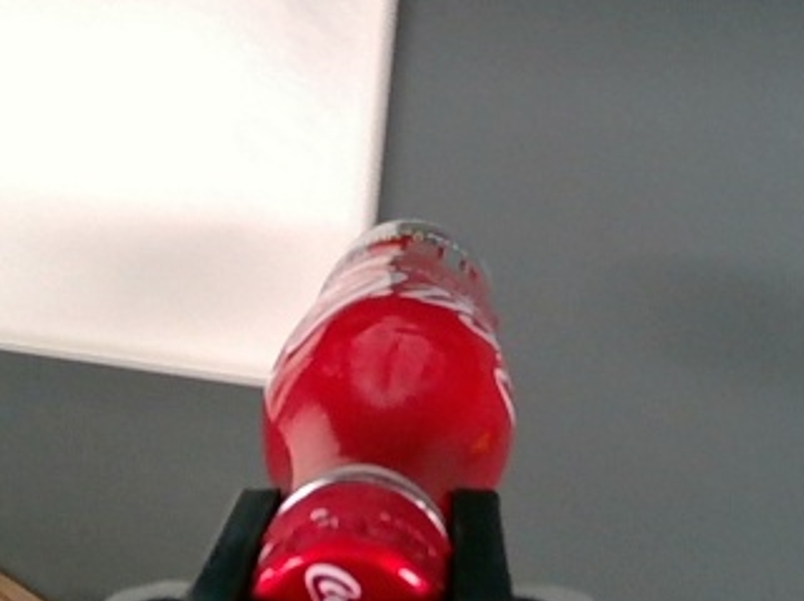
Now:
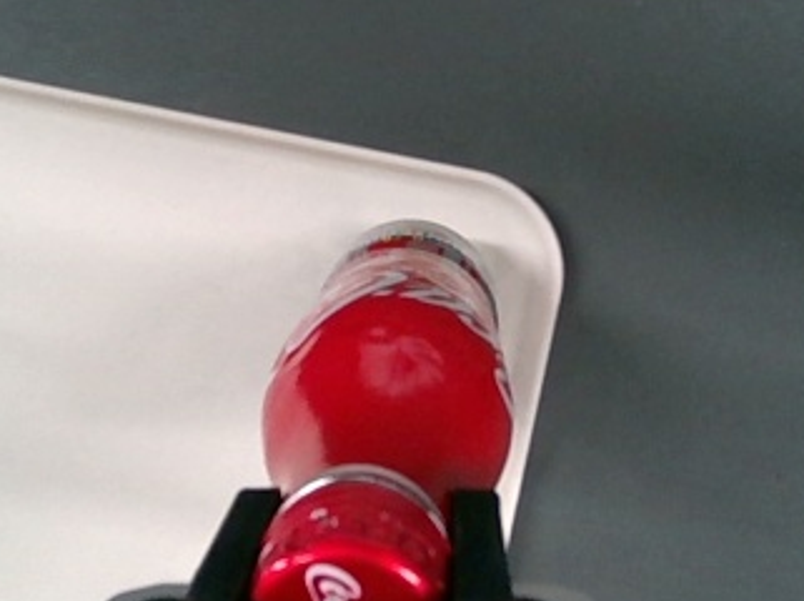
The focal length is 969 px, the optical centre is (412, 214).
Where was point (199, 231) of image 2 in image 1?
out of view
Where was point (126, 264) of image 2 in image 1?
out of view
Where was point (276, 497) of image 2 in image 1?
on the gripper
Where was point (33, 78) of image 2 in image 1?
out of view
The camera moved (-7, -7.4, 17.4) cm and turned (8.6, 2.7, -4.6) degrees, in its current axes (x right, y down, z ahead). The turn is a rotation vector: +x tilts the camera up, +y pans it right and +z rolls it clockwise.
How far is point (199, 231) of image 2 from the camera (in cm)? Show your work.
Match in image 1: out of view, so can't triangulate
Depth by eye ≈ 33.5 cm
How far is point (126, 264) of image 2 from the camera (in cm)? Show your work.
Match in image 1: out of view, so can't triangulate
Depth by eye ≈ 33.7 cm
